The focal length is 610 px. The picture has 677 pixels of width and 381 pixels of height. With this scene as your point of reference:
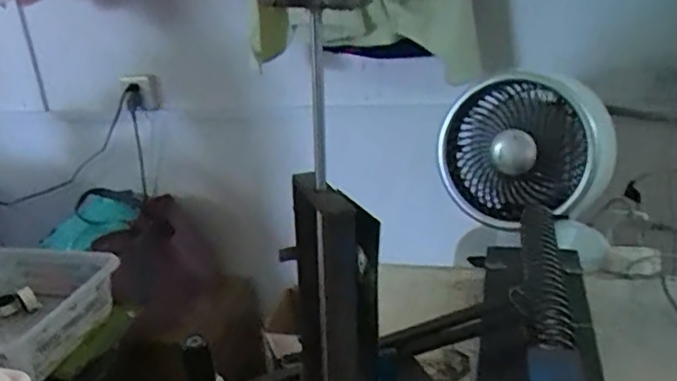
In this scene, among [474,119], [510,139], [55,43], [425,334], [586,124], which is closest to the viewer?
[425,334]

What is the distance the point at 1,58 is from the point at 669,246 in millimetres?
1564

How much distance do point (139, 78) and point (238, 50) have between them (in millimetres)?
296

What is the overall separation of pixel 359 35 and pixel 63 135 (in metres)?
0.95

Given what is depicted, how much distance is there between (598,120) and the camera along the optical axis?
2.418ft

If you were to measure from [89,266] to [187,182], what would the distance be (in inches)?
13.58

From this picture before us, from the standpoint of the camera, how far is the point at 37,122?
63.41 inches

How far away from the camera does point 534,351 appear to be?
1.161ft

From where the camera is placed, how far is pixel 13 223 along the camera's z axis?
1.77 meters

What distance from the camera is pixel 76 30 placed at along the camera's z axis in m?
1.47

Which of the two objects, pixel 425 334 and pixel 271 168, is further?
pixel 271 168

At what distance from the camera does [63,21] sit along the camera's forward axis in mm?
1472

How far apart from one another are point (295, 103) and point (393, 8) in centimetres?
36.5

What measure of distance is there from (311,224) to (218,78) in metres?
1.12

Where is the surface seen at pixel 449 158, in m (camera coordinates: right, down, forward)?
(0.151, -0.043, 0.833)

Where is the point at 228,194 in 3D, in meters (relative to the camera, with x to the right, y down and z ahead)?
(-0.273, 0.010, 1.518)

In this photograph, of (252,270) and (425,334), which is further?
(252,270)

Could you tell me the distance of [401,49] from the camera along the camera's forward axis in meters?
1.15

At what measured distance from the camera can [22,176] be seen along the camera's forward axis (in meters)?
1.66

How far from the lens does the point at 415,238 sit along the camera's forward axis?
1471 mm

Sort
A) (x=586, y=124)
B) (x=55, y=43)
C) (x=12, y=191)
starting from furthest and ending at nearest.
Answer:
(x=12, y=191) → (x=55, y=43) → (x=586, y=124)

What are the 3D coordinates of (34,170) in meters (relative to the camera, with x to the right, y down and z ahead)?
(-0.818, -0.053, 1.646)

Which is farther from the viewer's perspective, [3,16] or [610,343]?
[3,16]
